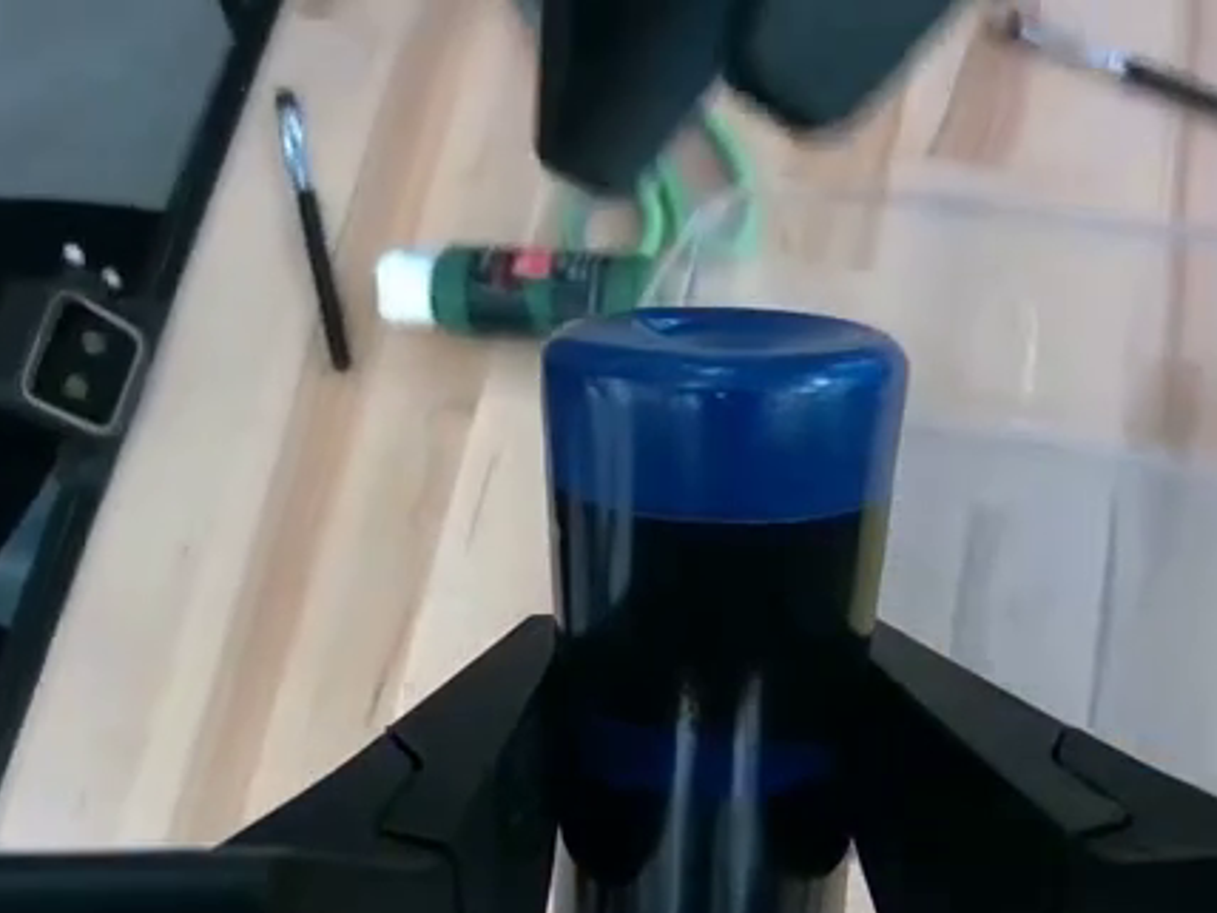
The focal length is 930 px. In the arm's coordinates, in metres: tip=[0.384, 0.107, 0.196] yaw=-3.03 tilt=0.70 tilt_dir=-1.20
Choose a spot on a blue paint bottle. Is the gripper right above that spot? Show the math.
Blue paint bottle: pixel (715, 573)
Going straight down, the gripper lands at: (717, 664)
Error right in the image ≈ 0.003 m
Error up in the image ≈ 0.003 m
Image right, in the arm's axes = (cos(yaw), sin(yaw)) = (cos(-3.03), sin(-3.03)) = (-0.994, -0.111)
Image up, in the arm's axes = (-sin(yaw), cos(yaw)) = (0.111, -0.994)
Move = error right * image right + error up * image up = 0.003 * (-0.994, -0.111) + 0.003 * (0.111, -0.994) = (-0.003, -0.003) m
Target = tip + move = (0.384, 0.107) + (-0.003, -0.003) = (0.381, 0.104) m
Length of the move = sqrt((-0.003)^2 + (-0.003)^2) = 0.004 m
Lined up (within 0.02 m)? 0.004 < 0.02, so yes
